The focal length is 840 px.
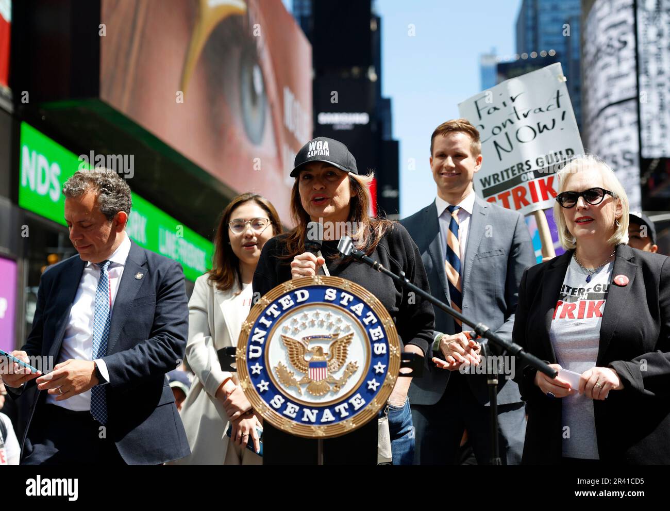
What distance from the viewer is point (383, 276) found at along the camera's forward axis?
358 centimetres

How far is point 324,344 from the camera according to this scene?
3.04m

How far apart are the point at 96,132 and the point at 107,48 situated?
1.52 meters

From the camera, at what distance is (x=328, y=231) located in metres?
3.62

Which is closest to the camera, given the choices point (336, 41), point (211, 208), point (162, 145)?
point (162, 145)

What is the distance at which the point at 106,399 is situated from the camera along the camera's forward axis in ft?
12.2

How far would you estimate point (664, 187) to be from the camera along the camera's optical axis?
1468 inches

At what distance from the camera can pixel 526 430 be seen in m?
3.79

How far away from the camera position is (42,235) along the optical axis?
34.6ft

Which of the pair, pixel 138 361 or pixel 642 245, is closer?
pixel 138 361

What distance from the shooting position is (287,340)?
9.92 ft

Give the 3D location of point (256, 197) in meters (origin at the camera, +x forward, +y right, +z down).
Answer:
(5.27, -0.50, -0.37)

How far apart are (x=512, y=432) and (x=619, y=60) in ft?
163

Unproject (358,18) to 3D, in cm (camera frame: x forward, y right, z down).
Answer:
(4688, 134, -1330)

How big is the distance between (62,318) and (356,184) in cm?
147

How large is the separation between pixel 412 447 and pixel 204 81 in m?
11.6

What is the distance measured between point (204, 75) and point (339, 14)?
109 ft

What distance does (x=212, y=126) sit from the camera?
15.2 m

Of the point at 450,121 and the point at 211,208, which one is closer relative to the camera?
the point at 450,121

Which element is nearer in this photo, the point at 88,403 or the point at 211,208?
the point at 88,403

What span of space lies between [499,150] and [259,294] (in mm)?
2940

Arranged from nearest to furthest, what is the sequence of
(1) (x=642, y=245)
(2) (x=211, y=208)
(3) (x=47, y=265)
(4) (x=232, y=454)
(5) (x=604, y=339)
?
(5) (x=604, y=339)
(4) (x=232, y=454)
(1) (x=642, y=245)
(3) (x=47, y=265)
(2) (x=211, y=208)

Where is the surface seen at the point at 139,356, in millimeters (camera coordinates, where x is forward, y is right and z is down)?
(3668, -856, 443)
